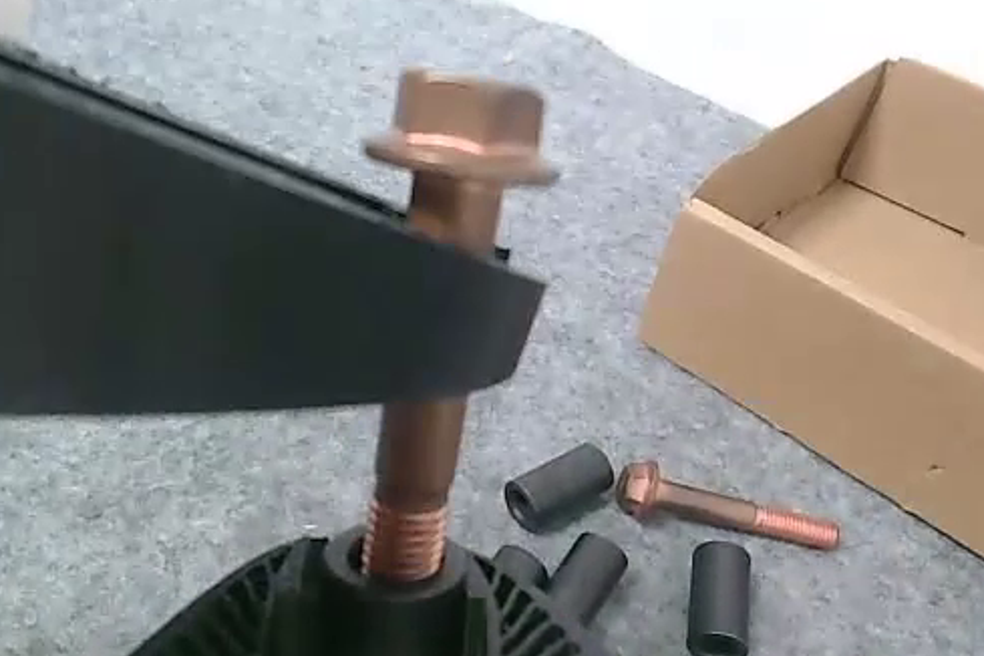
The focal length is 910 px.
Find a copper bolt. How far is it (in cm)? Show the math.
Pixel: (644, 489)
Edge pixels: (619, 485), (833, 521)
Size in pixels = √((833 - 619)² + (521 - 485)²) = 217 px
Physical size ≈ 7.3 cm
Distance from the camera = focal length × physical size / size in pixels = 910 × 7.3 / 217 = 30.6 cm
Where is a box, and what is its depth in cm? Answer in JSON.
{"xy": [854, 304], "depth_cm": 28.8}
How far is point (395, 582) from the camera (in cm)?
11.9
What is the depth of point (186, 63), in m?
0.466
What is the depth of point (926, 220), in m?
0.436
